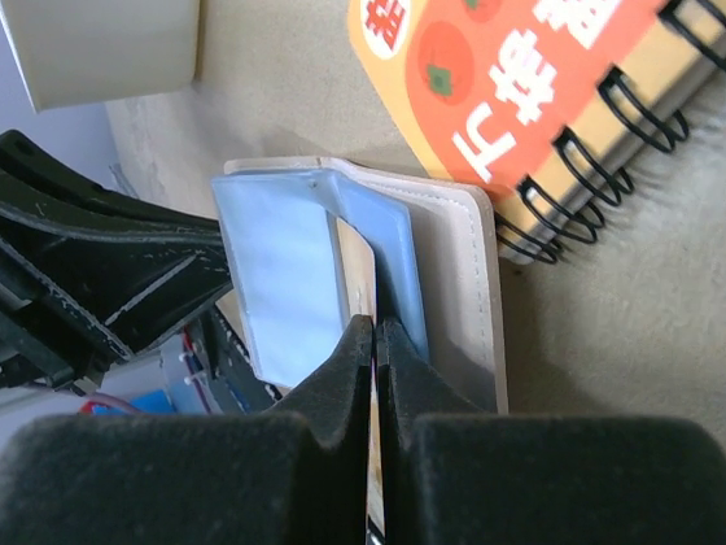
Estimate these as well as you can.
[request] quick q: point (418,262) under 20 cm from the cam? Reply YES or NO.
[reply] YES
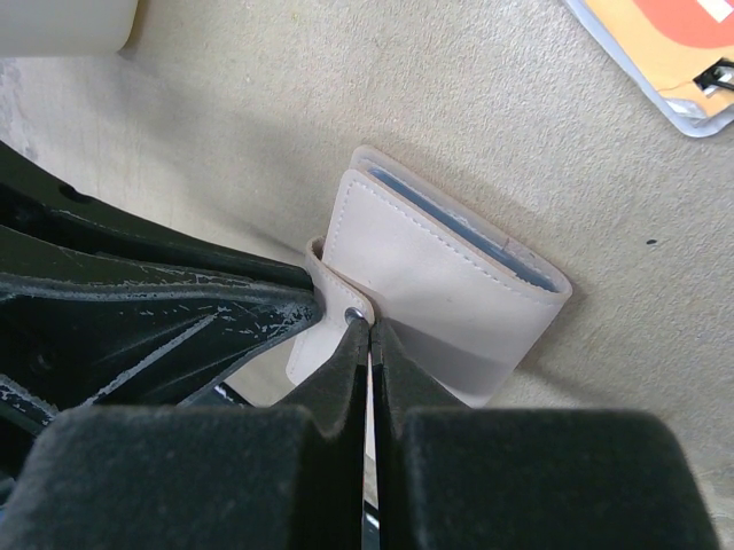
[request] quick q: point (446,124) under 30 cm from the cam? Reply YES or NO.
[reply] YES
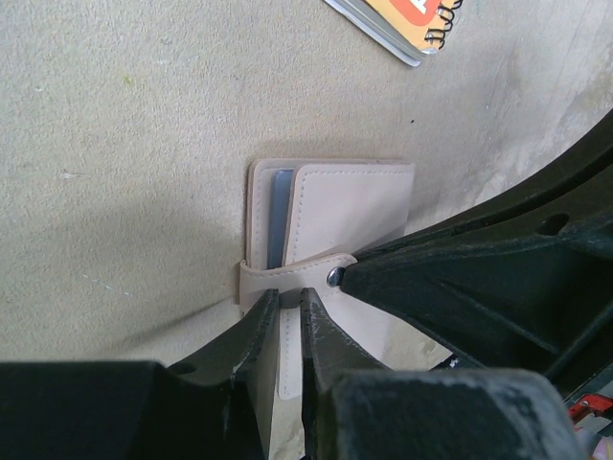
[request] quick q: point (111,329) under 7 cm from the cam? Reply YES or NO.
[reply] NO
